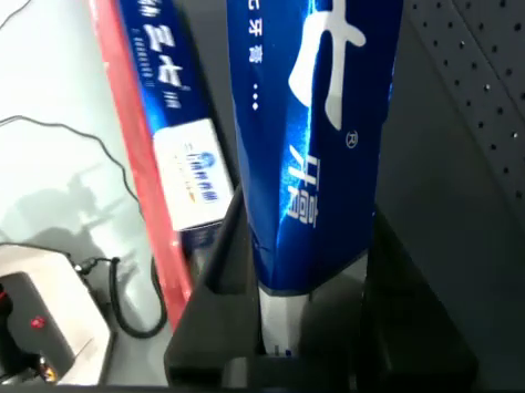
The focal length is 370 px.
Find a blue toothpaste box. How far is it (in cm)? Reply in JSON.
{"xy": [197, 188], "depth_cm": 22.4}
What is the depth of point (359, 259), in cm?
7.7
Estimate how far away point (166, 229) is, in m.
0.274
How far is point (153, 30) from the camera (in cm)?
25.8
